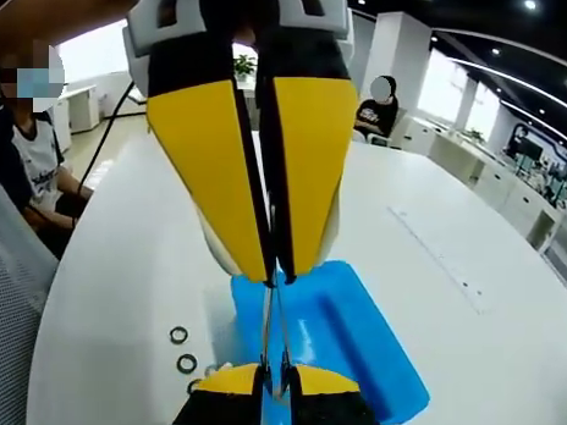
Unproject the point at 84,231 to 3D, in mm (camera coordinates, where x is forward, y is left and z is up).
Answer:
(300, 292, -16)

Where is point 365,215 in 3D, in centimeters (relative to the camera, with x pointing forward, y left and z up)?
(45.7, -15.0, -0.3)

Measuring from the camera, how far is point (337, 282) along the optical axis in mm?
258

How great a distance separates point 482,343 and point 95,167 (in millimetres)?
2897

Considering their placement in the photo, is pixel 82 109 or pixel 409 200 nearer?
pixel 409 200

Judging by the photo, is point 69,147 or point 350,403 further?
point 69,147

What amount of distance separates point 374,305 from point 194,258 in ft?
0.69

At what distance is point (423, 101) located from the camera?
407.8 centimetres

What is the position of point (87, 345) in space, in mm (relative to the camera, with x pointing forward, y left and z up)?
(169, 189, -117)

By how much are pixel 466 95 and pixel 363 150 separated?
548.4cm

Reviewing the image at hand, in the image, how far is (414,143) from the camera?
3.04 meters

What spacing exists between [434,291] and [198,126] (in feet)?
1.23

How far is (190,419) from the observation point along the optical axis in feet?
0.18

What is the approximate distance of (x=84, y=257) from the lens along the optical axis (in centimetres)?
26.0

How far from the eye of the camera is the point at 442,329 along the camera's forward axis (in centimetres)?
25.8

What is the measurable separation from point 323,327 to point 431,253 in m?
0.27

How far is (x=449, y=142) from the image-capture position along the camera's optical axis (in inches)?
98.33

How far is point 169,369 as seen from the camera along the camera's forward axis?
0.577 ft

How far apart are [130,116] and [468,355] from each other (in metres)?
4.95

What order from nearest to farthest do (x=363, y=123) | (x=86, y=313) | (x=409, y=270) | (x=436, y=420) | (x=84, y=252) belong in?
(x=436, y=420)
(x=86, y=313)
(x=84, y=252)
(x=409, y=270)
(x=363, y=123)

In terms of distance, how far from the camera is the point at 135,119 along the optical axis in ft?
12.07

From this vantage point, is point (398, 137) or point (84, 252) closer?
point (84, 252)

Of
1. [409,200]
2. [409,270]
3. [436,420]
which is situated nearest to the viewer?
[436,420]
